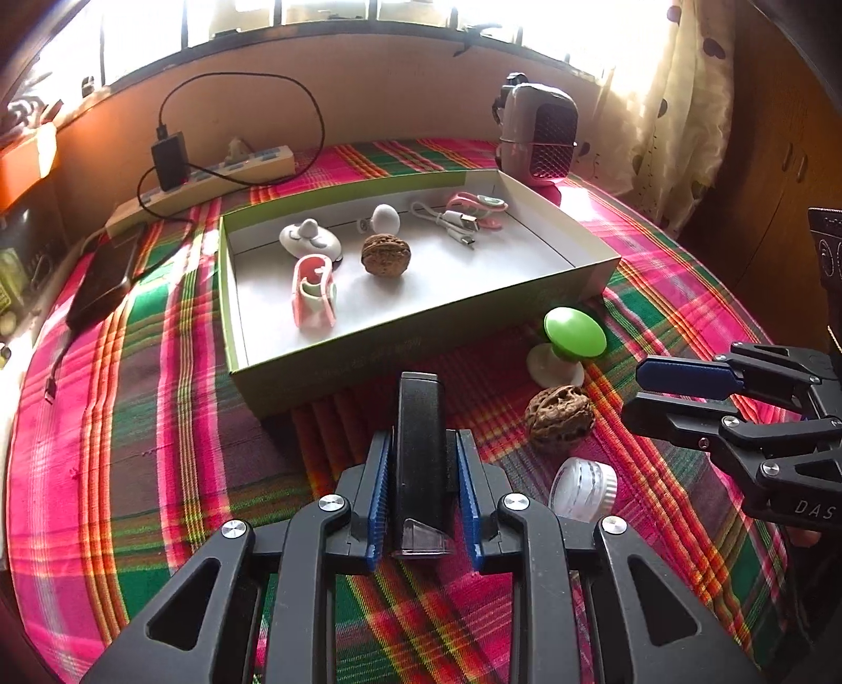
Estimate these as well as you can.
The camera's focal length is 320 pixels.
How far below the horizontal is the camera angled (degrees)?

48°

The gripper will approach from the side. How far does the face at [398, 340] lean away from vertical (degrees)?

1°

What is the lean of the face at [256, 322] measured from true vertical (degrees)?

87°

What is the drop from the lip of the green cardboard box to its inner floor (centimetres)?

3.5 cm

